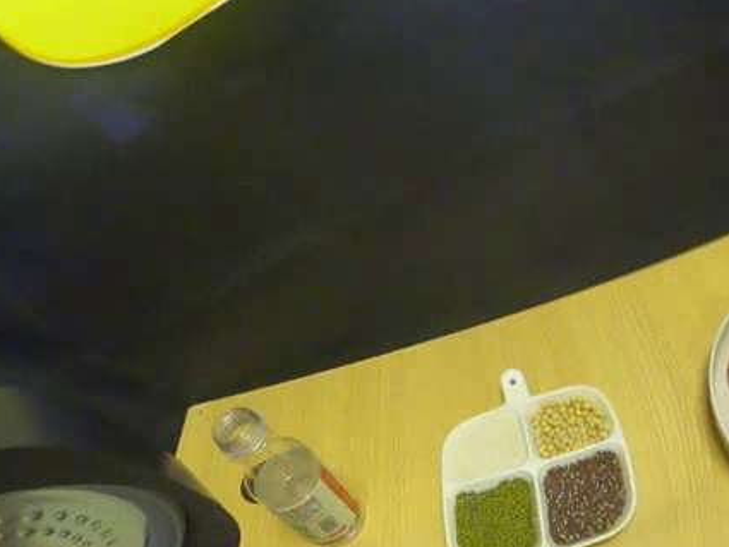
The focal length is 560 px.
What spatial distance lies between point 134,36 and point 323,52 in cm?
16.9

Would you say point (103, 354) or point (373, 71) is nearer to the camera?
point (373, 71)

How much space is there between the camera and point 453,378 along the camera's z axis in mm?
588

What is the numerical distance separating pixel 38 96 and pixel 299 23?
25.5cm

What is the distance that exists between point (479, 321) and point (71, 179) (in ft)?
1.661

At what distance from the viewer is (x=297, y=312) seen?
0.636 meters

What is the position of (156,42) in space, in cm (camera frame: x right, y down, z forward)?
(-15.9, -24.0, 43.2)

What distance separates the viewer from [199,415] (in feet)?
2.308

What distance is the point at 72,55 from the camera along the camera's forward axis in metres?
0.416

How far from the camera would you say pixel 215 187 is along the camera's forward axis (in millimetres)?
531

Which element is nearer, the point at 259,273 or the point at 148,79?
the point at 148,79

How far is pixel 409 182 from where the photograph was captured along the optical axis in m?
0.574

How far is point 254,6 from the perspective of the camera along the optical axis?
44.2 centimetres

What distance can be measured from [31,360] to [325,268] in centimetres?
37.5

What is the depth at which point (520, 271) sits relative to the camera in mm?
645

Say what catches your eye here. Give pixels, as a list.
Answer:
- small clear bottle (289, 486)

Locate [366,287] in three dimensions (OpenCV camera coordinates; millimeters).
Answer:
(2, 17, 639)

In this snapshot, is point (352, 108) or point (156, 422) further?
point (156, 422)
